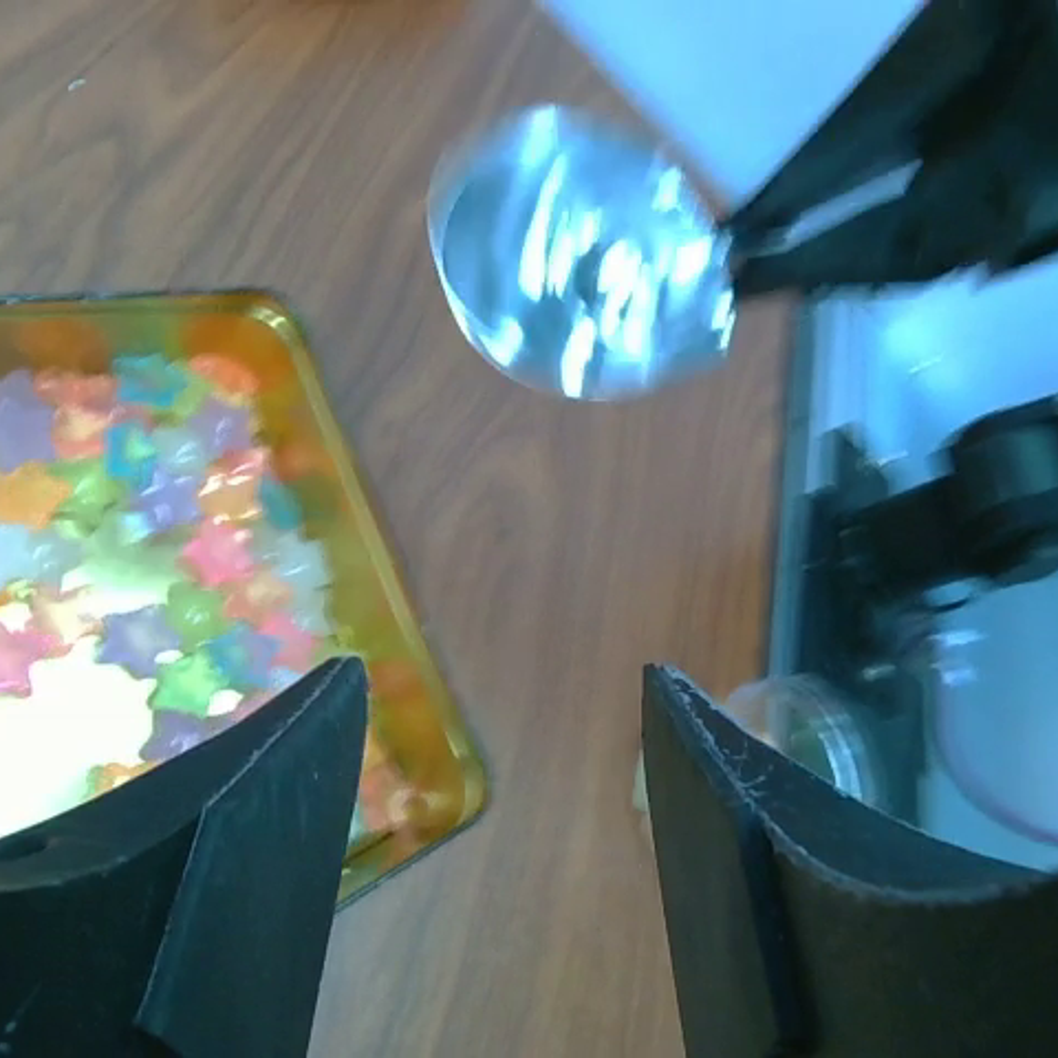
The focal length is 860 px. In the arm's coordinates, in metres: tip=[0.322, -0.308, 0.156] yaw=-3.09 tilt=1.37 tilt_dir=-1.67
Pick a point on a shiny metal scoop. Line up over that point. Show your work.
Shiny metal scoop: at (576, 247)
Spot straight below the gripper: (216, 801)
Error right in the image ≈ 0.021 m
Error up in the image ≈ 0.116 m
Image right, in the arm's axes = (cos(yaw), sin(yaw)) = (cos(-3.09), sin(-3.09)) = (-0.999, -0.052)
Image up, in the arm's axes = (-sin(yaw), cos(yaw)) = (0.052, -0.999)
Move = error right * image right + error up * image up = 0.021 * (-0.999, -0.052) + 0.116 * (0.052, -0.999) = (-0.015, -0.117) m
New position = tip + move = (0.322, -0.308) + (-0.015, -0.117) = (0.307, -0.425) m
Distance to move = sqrt((-0.015)^2 + (-0.117)^2) = 0.118 m
Lined up before the move (within 0.02 m)? 0.118 >= 0.02, so no
